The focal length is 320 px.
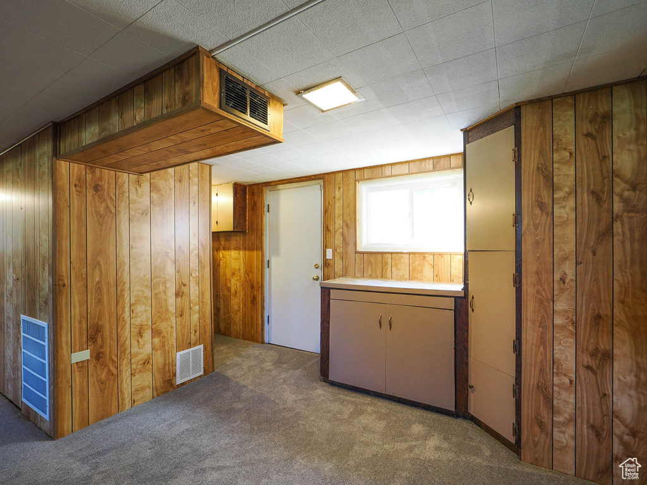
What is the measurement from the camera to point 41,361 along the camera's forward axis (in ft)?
7.74

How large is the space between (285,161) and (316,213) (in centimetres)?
92

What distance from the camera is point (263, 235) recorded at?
4461 millimetres

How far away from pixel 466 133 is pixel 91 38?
2359mm

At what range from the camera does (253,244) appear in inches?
179

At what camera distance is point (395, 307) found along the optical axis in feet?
9.06

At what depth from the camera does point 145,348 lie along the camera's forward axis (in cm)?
278

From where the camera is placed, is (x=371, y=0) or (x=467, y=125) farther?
(x=467, y=125)

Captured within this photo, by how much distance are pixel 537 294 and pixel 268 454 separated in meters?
1.95

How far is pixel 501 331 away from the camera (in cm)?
216

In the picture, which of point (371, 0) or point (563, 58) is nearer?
point (371, 0)

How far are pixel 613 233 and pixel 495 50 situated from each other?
1.18m

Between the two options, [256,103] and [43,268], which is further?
[43,268]

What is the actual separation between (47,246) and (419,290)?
111 inches

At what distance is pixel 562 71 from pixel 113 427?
364cm

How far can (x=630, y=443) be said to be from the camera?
5.64ft

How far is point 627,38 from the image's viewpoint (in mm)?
1361

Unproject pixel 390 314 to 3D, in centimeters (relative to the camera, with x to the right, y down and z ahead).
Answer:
(58, 63, 278)

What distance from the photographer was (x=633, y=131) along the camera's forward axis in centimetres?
171

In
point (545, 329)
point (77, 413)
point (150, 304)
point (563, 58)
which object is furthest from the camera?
point (150, 304)

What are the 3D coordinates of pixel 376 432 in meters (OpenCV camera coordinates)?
(0.38, 1.36, 2.30)

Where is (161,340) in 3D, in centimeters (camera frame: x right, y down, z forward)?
(-147, 89, 292)

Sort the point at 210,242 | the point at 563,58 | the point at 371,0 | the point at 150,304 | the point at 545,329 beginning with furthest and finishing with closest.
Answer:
the point at 210,242 → the point at 150,304 → the point at 545,329 → the point at 563,58 → the point at 371,0
